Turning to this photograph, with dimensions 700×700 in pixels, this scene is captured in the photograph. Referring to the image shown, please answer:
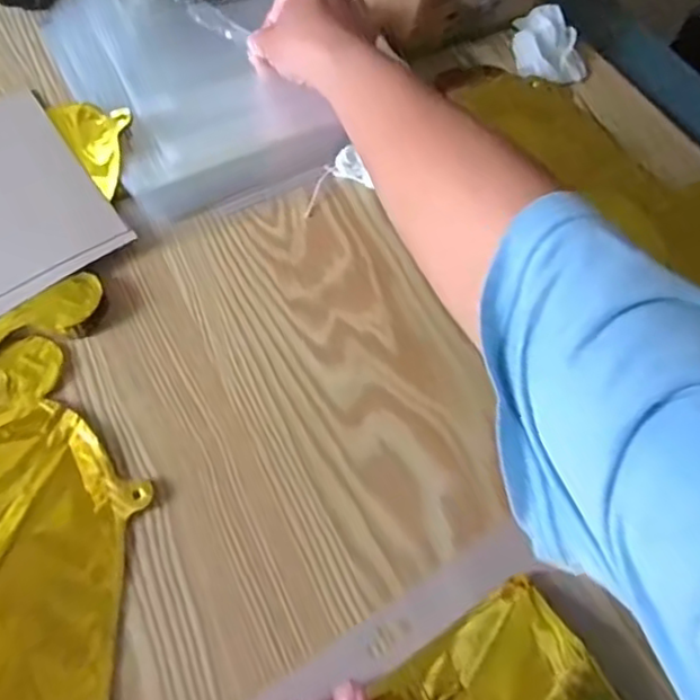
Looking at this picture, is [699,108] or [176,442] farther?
[699,108]

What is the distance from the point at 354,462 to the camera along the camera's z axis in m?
0.42

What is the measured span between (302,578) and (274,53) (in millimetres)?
316

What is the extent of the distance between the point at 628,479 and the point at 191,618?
0.736ft

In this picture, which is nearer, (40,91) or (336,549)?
(336,549)

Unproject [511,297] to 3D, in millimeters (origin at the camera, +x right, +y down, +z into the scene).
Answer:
(65, -25, 311)

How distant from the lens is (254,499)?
40.9cm

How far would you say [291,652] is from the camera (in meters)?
0.38

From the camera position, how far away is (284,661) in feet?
1.24

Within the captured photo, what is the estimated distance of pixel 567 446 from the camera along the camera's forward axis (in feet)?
0.96

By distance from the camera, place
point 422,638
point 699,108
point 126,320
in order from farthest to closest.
point 699,108, point 126,320, point 422,638

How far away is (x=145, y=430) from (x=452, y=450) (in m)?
0.17

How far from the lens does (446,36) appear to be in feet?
1.81

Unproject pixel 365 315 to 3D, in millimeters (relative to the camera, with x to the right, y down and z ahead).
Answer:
(8, -26, 464)

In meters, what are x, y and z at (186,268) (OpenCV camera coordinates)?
(-0.107, -0.055, 0.462)

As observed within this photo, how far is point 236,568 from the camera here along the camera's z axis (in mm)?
393

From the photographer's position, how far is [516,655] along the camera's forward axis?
0.39 meters

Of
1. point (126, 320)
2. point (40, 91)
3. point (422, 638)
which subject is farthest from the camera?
point (40, 91)

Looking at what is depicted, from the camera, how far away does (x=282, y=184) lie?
0.50m

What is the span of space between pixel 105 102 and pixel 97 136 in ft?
0.15

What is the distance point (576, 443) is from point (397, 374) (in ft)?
0.56

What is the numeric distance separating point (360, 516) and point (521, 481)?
10.9cm

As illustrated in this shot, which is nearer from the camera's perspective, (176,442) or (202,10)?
(176,442)
